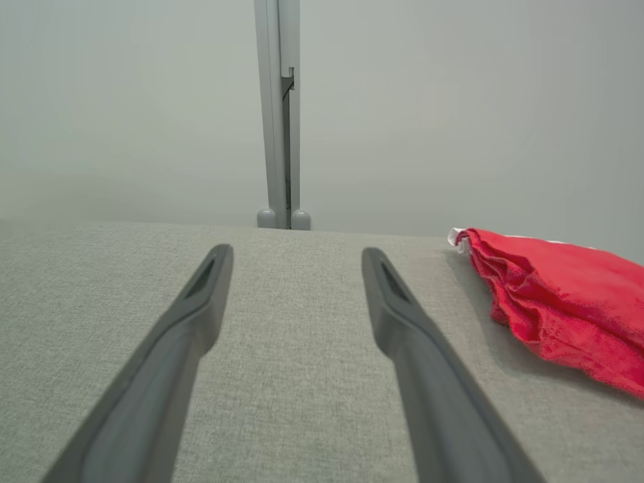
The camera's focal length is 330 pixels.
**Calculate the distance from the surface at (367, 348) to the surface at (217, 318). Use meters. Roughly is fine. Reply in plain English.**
The distance is about 0.16 m.

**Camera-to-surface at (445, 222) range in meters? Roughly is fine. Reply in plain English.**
It's roughly 0.64 m from the lens.

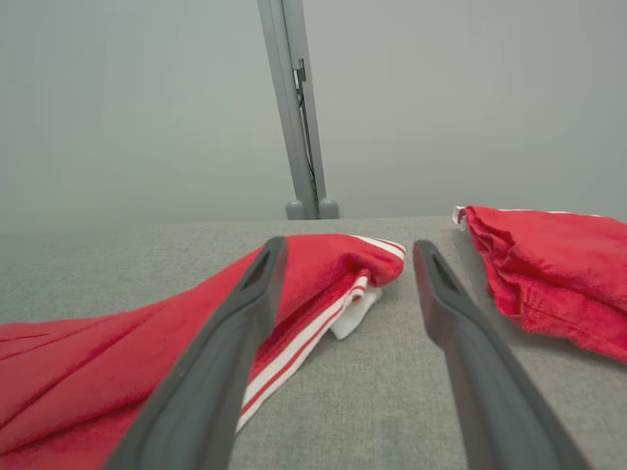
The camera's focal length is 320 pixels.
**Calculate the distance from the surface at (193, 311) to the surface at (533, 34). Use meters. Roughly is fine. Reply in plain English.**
The distance is about 0.57 m.

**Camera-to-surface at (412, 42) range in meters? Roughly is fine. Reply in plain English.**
It's roughly 0.46 m from the lens.

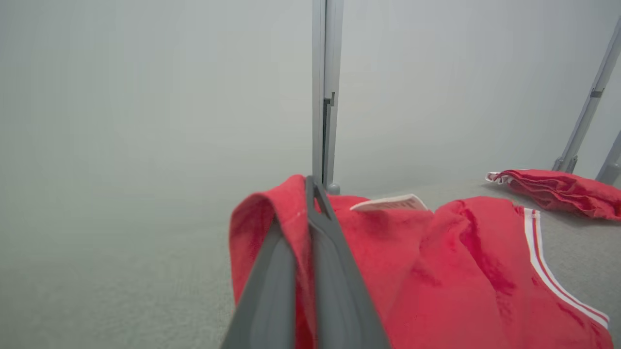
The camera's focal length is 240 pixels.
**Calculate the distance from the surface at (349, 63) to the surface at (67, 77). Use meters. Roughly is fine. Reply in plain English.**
The distance is about 0.57 m.

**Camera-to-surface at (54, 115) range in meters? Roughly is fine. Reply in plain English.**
It's roughly 0.43 m from the lens.

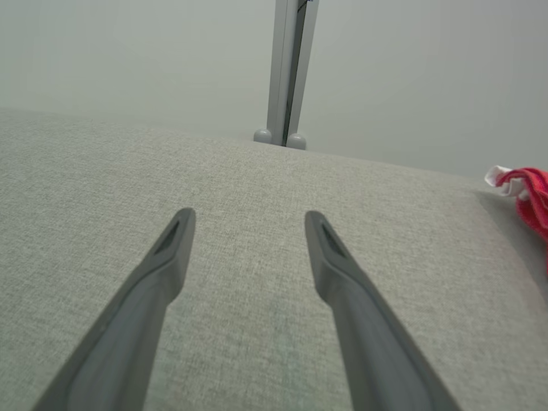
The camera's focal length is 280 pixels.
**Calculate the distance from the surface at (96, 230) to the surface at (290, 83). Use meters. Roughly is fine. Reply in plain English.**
The distance is about 0.45 m.

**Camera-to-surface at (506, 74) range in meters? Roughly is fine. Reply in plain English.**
It's roughly 0.43 m from the lens.

